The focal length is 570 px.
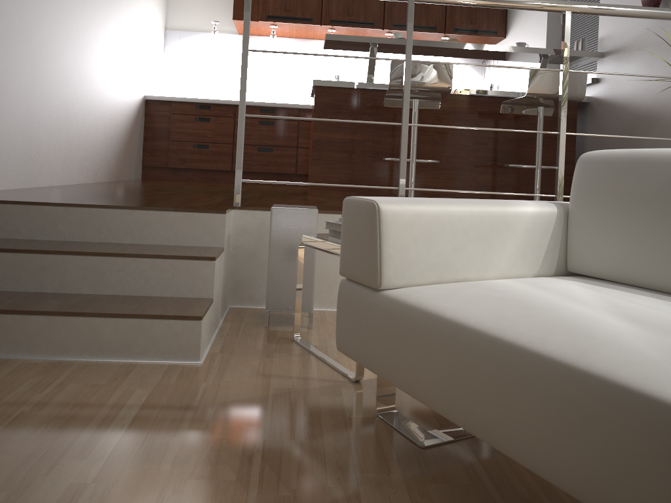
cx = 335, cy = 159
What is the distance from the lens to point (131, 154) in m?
5.13

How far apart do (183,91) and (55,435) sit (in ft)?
16.7

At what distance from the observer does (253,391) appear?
1627 millimetres

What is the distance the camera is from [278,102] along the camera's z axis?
603 centimetres

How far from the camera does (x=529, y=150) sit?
13.1 feet

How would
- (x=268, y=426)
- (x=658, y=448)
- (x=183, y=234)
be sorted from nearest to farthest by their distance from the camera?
(x=658, y=448) < (x=268, y=426) < (x=183, y=234)

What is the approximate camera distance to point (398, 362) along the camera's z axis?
1.20 m

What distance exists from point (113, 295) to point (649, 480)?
1796 mm

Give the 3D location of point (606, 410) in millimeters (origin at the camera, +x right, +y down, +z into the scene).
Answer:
(368, 341, 779)

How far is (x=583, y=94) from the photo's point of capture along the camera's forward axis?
135 inches

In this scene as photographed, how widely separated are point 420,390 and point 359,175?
9.21 ft

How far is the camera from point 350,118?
3.92 m

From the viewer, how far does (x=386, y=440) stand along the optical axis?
54.2 inches

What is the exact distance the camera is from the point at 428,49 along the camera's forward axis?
3.87 meters

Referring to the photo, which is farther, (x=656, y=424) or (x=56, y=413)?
(x=56, y=413)

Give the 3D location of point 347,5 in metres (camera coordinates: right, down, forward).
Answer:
(0.12, -1.51, 5.63)

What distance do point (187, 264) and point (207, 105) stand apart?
3.62 metres

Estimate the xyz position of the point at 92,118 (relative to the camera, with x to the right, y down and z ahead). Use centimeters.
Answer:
(-174, -30, 411)

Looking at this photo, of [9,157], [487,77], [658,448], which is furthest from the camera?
[487,77]

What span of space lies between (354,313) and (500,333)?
1.49 feet

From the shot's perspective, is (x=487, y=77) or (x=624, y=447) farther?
(x=487, y=77)

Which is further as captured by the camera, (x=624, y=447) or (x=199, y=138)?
(x=199, y=138)

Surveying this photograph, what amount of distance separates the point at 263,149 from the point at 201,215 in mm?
3252
